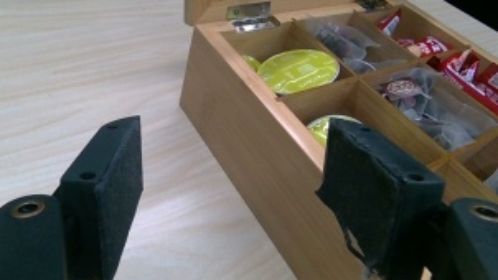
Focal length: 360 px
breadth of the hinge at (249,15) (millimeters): 19
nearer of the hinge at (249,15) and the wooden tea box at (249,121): wooden tea box
